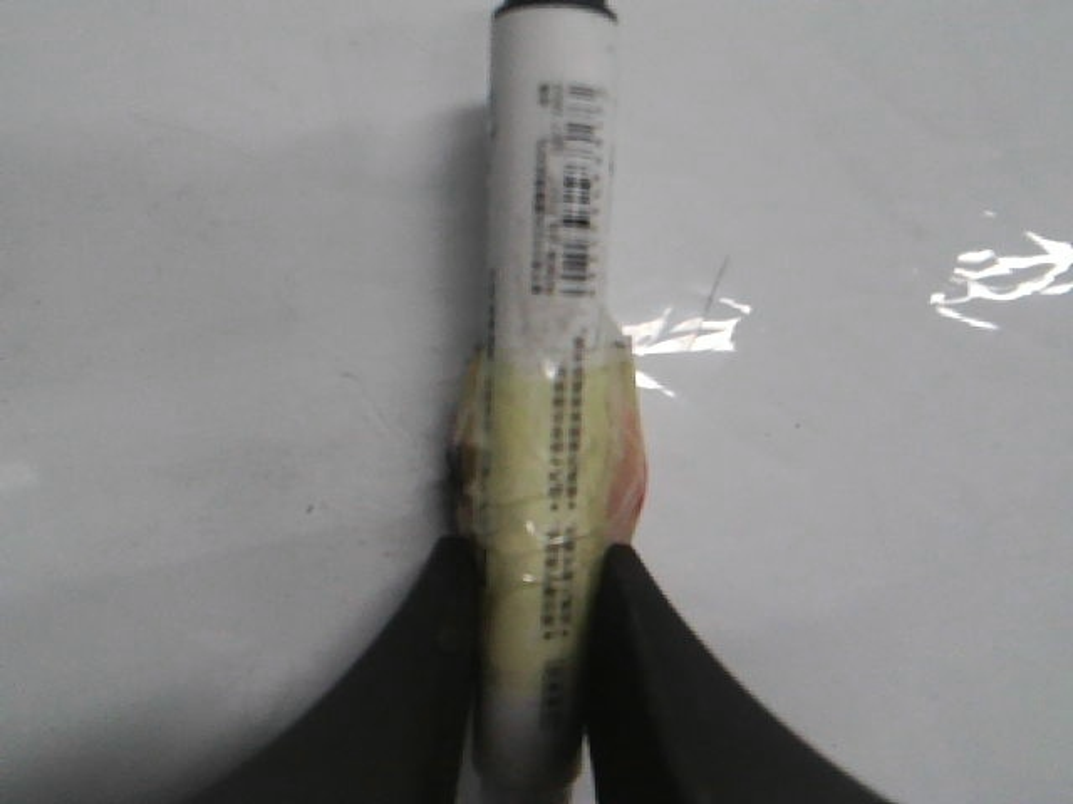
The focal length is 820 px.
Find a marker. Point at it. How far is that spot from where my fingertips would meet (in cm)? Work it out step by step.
Where the fingertips would meet: pixel (534, 603), depth ~ 11.6 cm
Marker: pixel (549, 434), depth ~ 10.1 cm
Forward = object depth - fingertip depth = 10.1 - 11.6 = -1.5 cm
Right of the fingertips ~ 0.2 cm
Down from the fingertips ~ -2.5 cm
Straight-line distance = sqrt(forward**2 + right**2 + down**2) = sqrt((-1.5)**2 + 0.2**2 + (-2.5)**2) = 2.9 cm
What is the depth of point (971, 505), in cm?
14.3
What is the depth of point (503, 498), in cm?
10.1
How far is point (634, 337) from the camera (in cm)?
12.9
